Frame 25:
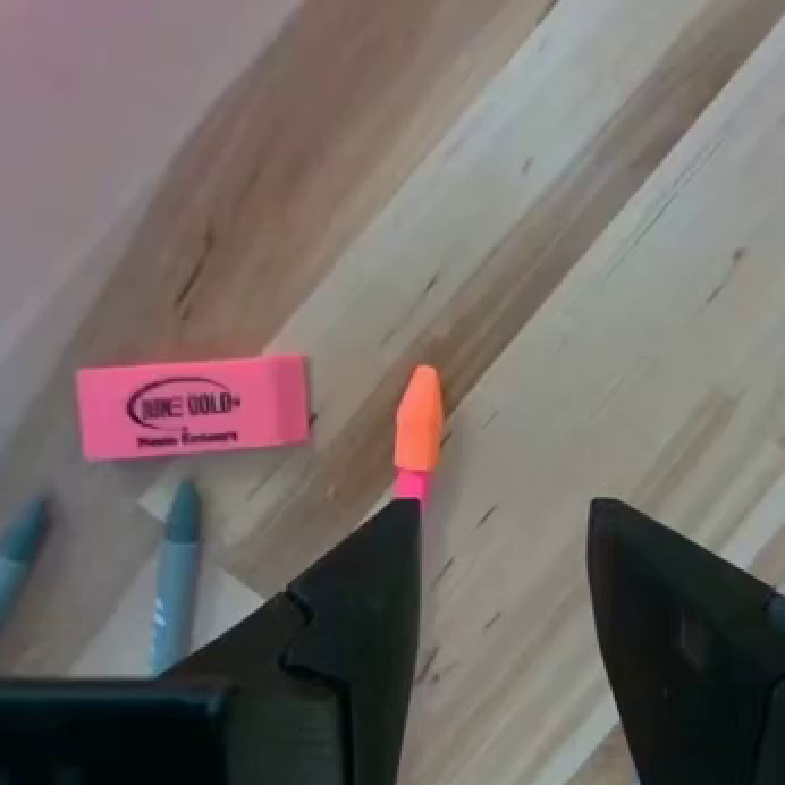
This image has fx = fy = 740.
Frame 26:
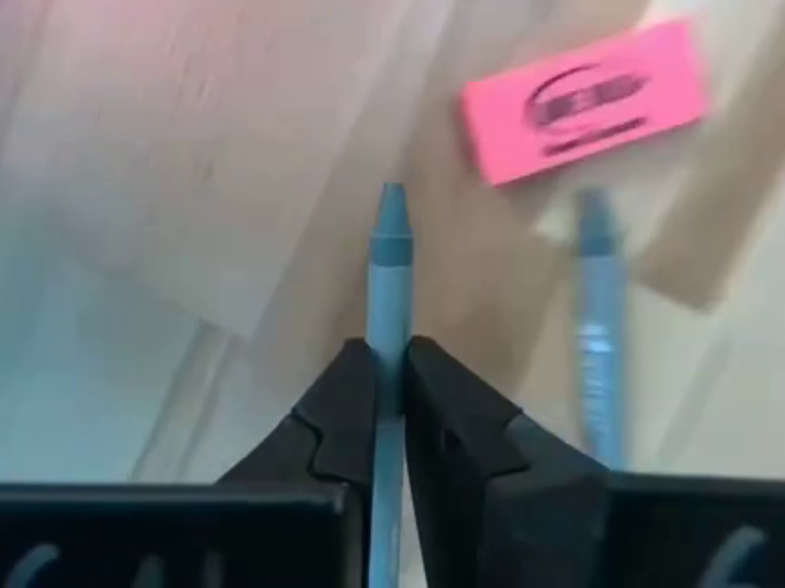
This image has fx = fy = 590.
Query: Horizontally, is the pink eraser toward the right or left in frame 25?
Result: left
